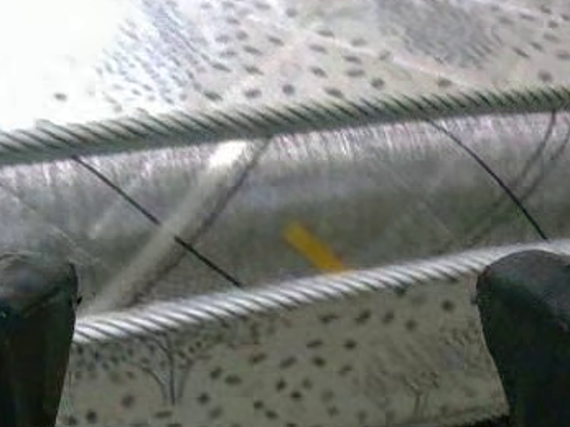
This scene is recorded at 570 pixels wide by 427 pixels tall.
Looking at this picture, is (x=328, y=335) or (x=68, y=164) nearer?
(x=68, y=164)

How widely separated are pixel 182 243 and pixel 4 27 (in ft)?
0.469

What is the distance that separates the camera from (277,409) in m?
0.330

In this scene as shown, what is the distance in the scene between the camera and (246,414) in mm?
325

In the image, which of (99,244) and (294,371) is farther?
(294,371)

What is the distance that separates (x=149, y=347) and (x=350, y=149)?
113 mm

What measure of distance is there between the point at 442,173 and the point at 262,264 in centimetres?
8.4

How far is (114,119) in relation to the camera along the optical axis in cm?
24.9

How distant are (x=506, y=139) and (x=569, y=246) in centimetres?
6.4

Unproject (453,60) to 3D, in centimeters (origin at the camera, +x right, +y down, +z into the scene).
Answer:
(7.9, -7.2, 32.5)

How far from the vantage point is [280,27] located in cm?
33.0

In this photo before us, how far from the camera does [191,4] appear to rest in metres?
0.339

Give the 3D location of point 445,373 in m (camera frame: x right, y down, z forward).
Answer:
(0.083, 0.084, 0.356)

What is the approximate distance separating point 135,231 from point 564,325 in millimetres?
185

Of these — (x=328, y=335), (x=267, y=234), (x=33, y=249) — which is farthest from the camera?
(x=328, y=335)

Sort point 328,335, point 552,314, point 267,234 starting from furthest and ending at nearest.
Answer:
point 328,335, point 267,234, point 552,314

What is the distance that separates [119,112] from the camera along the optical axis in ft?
0.840

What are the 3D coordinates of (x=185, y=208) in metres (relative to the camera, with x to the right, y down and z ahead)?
(-0.037, -0.002, 0.248)

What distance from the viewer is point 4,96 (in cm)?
25.7

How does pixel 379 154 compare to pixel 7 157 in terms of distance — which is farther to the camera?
pixel 379 154

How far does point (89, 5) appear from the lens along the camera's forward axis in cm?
32.6

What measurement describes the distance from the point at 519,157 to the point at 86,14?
210mm

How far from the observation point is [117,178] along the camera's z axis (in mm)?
239
